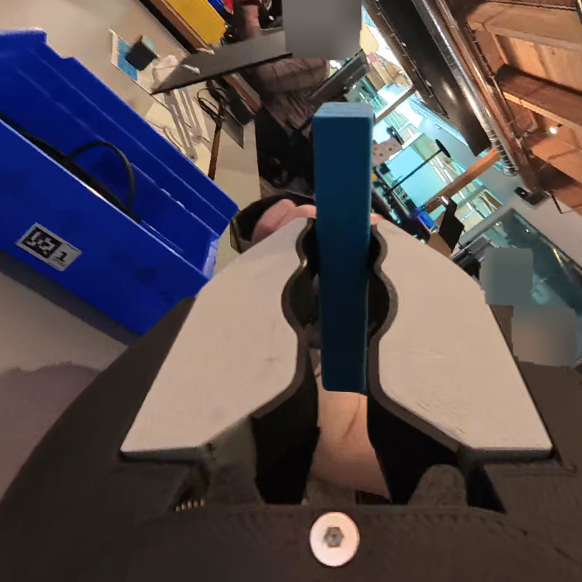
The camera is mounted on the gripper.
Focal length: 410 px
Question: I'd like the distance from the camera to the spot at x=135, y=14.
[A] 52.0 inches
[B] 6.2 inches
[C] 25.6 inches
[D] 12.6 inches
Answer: [A]

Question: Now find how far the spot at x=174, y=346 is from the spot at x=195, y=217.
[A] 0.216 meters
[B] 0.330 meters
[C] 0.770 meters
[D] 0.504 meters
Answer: [D]

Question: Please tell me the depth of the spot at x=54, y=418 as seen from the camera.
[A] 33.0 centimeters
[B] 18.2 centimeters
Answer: [A]

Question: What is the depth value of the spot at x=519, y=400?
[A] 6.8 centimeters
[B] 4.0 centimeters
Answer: [A]

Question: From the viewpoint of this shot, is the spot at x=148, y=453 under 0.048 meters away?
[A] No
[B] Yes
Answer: [A]

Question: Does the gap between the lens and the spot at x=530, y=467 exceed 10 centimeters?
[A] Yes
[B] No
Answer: [B]

